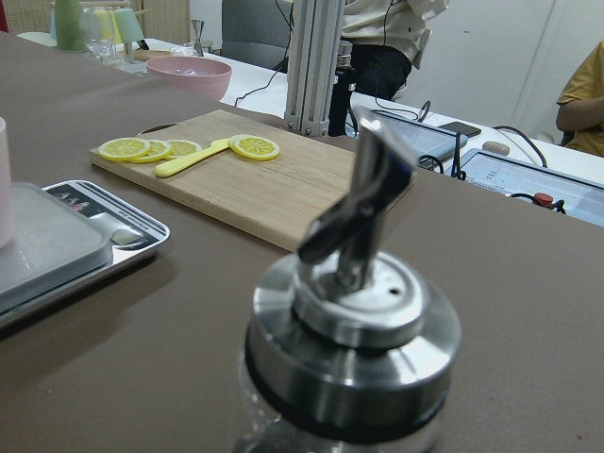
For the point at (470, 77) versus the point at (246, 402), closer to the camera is the point at (246, 402).
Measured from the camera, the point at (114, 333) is 30.3 cm away.
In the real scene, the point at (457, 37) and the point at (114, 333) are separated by 238.7 cm, point to point.
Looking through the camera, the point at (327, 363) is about 9.2 cm away.
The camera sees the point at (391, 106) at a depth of 125.5 cm.
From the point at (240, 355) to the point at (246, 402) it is 19.8 cm.
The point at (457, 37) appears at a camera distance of 224.3 cm.
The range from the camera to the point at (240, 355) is 29.9 cm.
